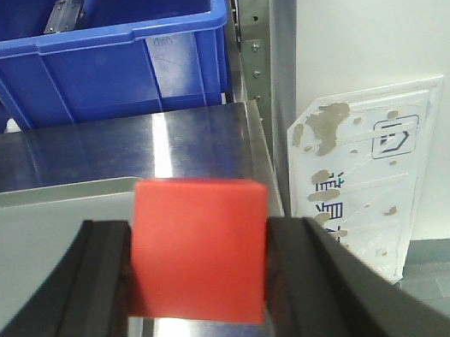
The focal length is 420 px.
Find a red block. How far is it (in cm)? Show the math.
Position in the image: (199, 227)
Edges: (196, 318), (200, 179)
Span in the image = √((200 − 196)² + (318 − 179)²) = 139 px
Real span ≈ 3.6 cm
Distance = focal length × real span / span in the image = 420 × 3.6 / 139 = 10.9 cm
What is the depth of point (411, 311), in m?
0.07
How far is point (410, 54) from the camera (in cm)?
78.6
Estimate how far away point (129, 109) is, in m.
0.61
